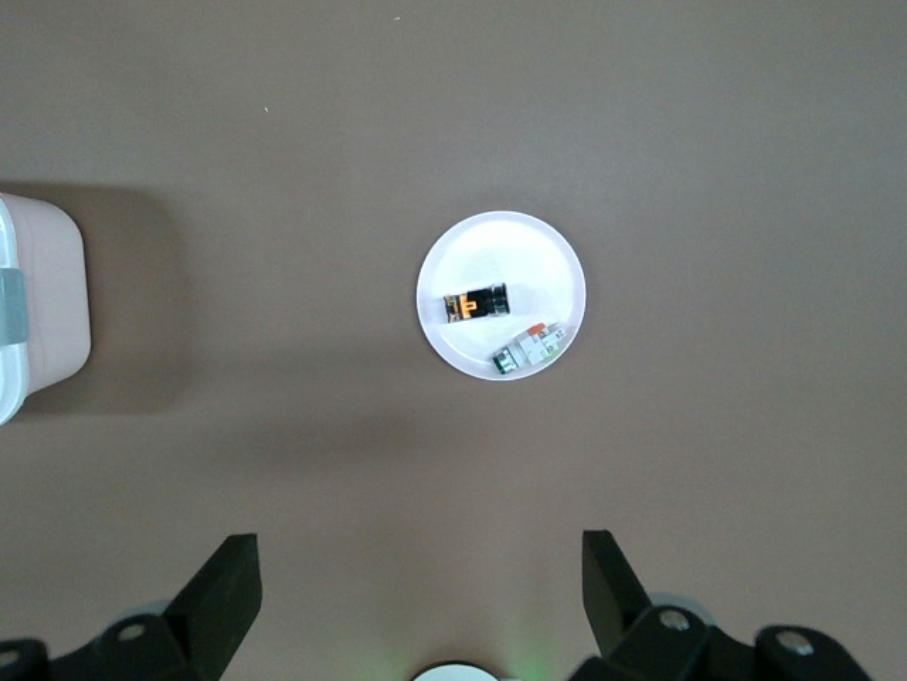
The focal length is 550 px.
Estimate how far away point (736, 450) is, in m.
0.64
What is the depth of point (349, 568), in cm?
66.8
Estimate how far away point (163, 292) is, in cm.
61.7
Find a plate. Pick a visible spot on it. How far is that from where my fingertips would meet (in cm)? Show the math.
Where the fingertips would meet: at (420, 542), depth ≈ 16.4 cm
Plate: at (508, 247), depth ≈ 60.3 cm
Forward = object depth − fingertip depth = 60.3 − 16.4 = 43.9 cm
Right of the fingertips ≈ 6.7 cm
Down from the fingertips ≈ -16.4 cm
Straight-line distance = √(forward² + right² + down²) = √(43.9² + 6.7² + (-16.4)²) = 47.3 cm
